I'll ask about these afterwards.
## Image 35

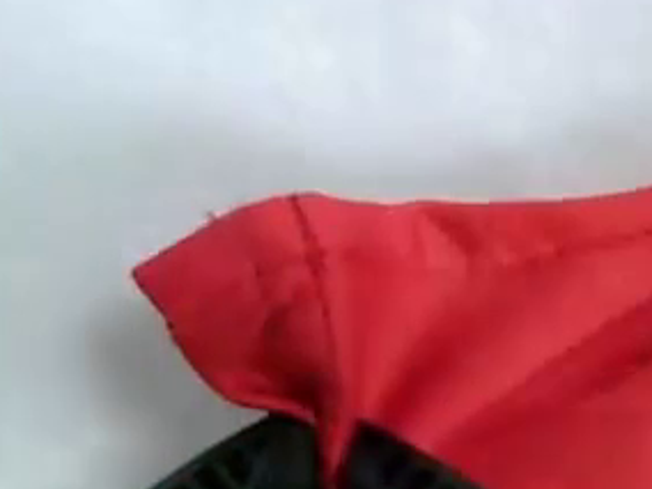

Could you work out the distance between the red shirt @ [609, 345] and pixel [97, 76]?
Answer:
Best guess: 3.1 inches.
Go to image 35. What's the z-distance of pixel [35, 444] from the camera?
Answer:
I'd estimate 6.1 inches.
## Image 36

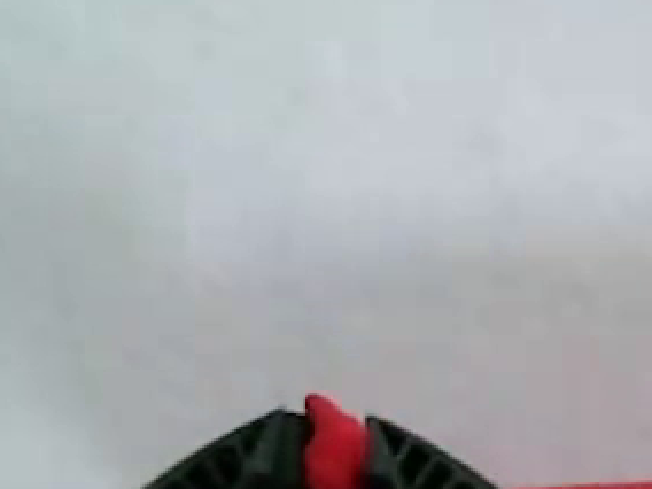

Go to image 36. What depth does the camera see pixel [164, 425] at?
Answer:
That's 7.2 inches.
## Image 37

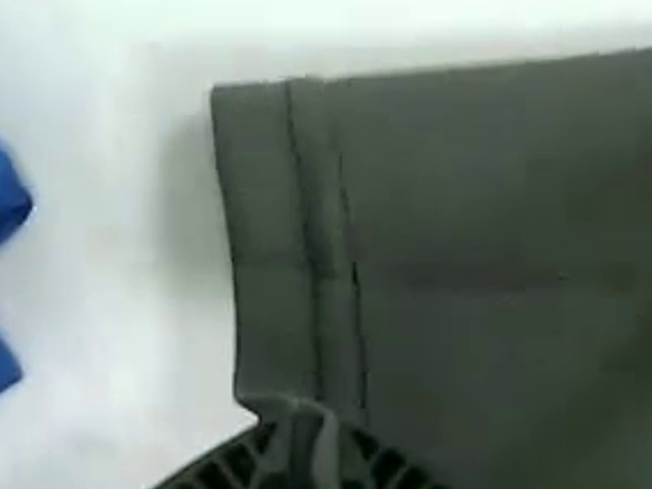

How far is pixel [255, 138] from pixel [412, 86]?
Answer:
Roughly 1.1 inches.
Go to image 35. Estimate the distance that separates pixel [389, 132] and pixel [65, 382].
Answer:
Just about 2.4 inches.
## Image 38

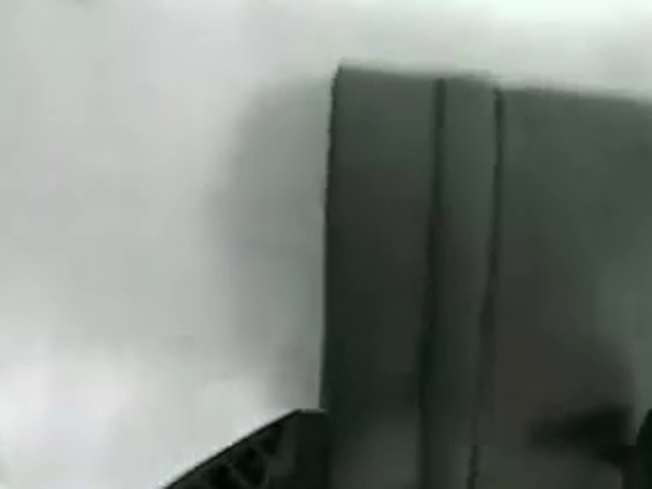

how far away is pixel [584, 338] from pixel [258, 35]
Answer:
Around 2.1 inches.
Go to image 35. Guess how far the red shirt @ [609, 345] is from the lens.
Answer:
Roughly 5.5 inches from the viewpoint.
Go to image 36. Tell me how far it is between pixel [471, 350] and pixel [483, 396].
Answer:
Best guess: 0.3 inches.
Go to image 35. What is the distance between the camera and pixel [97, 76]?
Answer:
About 5.7 inches.
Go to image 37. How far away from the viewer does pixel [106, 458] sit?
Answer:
Around 7.4 inches.
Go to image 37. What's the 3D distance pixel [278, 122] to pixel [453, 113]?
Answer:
Roughly 1.1 inches in a straight line.
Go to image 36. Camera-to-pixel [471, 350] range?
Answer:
Depth: 7.3 inches.
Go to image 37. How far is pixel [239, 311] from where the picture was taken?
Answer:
Around 6.8 inches.
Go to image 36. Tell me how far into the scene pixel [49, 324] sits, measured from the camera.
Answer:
Approximately 7.3 inches.
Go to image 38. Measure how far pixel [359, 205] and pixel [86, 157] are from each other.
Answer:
~1.3 inches
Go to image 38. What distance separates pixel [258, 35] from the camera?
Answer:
Roughly 4.8 inches.
